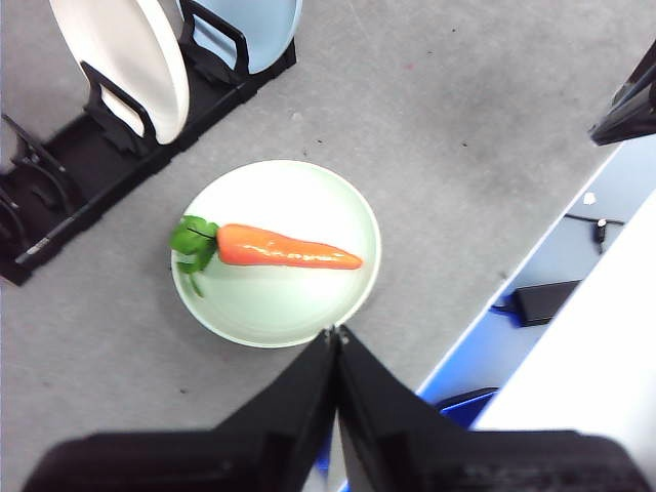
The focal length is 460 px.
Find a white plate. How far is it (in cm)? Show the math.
Location: (258, 306)
Endpoints: (250, 345), (304, 163)
Apparent span = sqrt((304 - 250)^2 + (345 - 163)^2) = 190 px
Real span: about 19.4 cm
Depth = focal length * real span / apparent span = 460 * 19.4 / 190 = 47.0 cm
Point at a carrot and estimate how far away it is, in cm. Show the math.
Location: (244, 245)
Endpoints: (217, 243), (339, 248)
Apparent span = sqrt((339 - 217)^2 + (248 - 243)^2) = 122 px
Real span: about 11.8 cm
Depth = focal length * real span / apparent span = 460 * 11.8 / 122 = 44.5 cm
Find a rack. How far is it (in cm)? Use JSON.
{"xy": [67, 178], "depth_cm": 48.8}
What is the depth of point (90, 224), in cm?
48.9
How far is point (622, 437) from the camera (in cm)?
37.5
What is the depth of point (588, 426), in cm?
37.8
